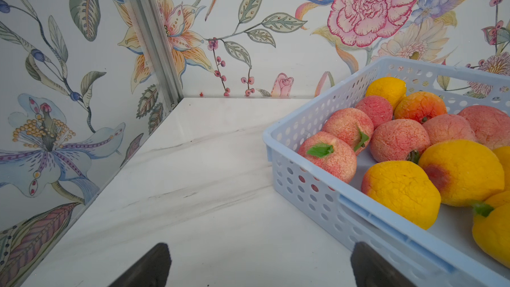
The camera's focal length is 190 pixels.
Input: alignment move for the fruit basket at column 437, row 256 (mm)? Answer in a sentence.
Output: Jog 101 millimeters right and 14 millimeters down.
Input: For the green leaf at column 321, row 149, what's the left/right correction for the gripper (mm)? Tell me briefly.
Output: Approximately 63 millimeters right.
Input: State the distance between the gripper fingertips and the yellow fruit at column 397, row 184. I need it in mm. Answer in a sentence.
Output: That's about 144 millimeters.
